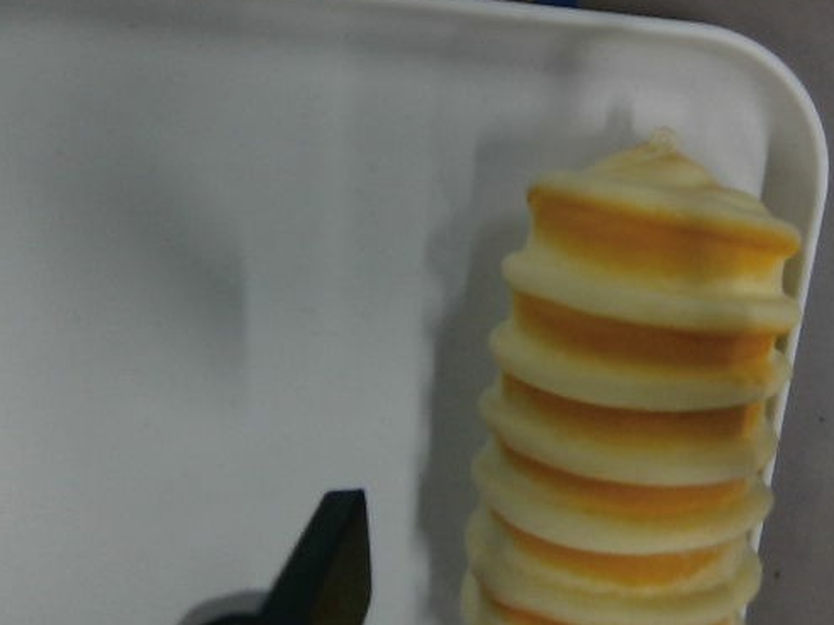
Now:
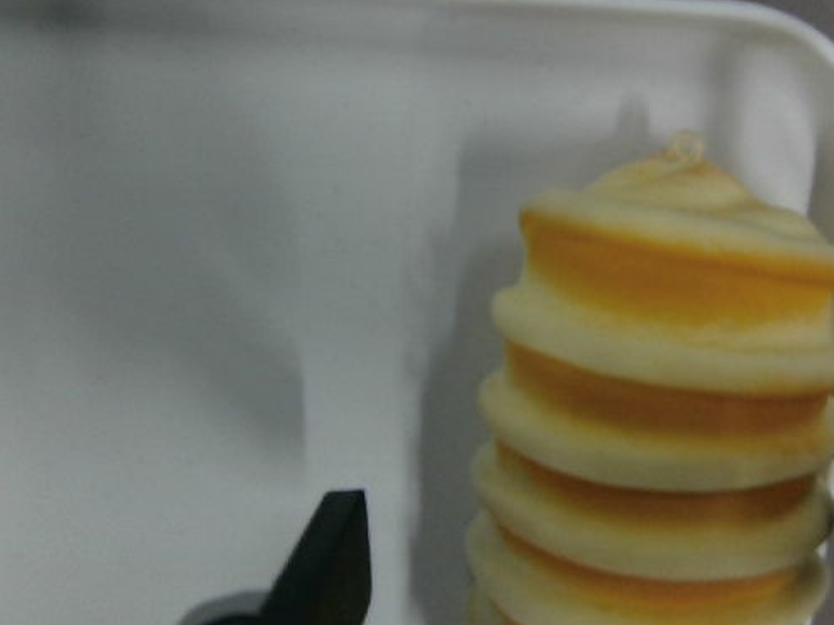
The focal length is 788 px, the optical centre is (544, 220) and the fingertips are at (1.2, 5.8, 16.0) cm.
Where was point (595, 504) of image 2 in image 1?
[584, 423]
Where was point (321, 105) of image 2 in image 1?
[362, 100]
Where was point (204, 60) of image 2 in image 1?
[263, 60]
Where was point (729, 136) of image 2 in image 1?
[698, 133]
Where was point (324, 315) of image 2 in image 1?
[356, 278]
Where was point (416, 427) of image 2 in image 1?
[429, 376]
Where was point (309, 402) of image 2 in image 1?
[338, 353]
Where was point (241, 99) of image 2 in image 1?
[294, 93]
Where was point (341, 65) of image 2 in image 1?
[381, 66]
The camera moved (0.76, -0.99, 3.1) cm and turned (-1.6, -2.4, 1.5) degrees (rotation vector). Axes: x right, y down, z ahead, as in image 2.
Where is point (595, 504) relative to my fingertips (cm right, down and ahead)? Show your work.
Match in image 1: (584, 423)
Lens distortion: small
Corrected for the turn = (584, 423) rotated by (1.6, 2.4, -1.5) degrees = (622, 399)
Parallax in y = 399 - 504 = -105 px
Pixels from centre = 399 - 220 = 179 px
Depth = (focal length * move down - pixels from centre * move ahead) / parallax = (788 * (-0.99) - 179 * 3.1) / (-105) = (-780.12 - 554.9) / (-105) = -1335.02 / (-105) = 12.7 cm
Right of the camera = (x - centre x) * depth / focal length = (595 - 544) * 12.7 / 788 = 0.8 cm
Down from the camera = (y - centre y) * depth / focal length = (504 - 220) * 12.7 / 788 = 4.6 cm
Offset = (right, down, depth) - fingertips = (0.8, 4.6, 12.7) - (1.2, 5.8, 16.0) = (-0.4, -1.2, -3.3) cm
Is that point where the fingertips would close? maybe
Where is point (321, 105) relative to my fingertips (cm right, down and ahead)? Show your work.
Match in image 1: (362, 100)
Lens distortion: small
Corrected for the turn = (362, 100) rotated by (1.6, 2.4, -1.5) degrees = (392, 83)
Parallax in x = 392 - 321 = 71 px
Pixels from centre = 392 - 544 = -152 px
Depth = (focal length * move right - pixels from centre * move ahead) / parallax = (788 * 0.76 - (-152) * 3.1) / 71 = (598.88 - (-471.2)) / 71 = 1070.08 / 71 = 15.1 cm
Right of the camera = (x - centre x) * depth / focal length = (321 - 544) * 15.1 / 788 = -4.3 cm
Down from the camera = (y - centre y) * depth / focal length = (105 - 220) * 15.1 / 788 = -2.2 cm
Offset = (right, down, depth) - fingertips = (-4.3, -2.2, 15.1) - (1.2, 5.8, 16.0) = (-5.5, -8.0, -0.9) cm
Is that point where the fingertips would close? no
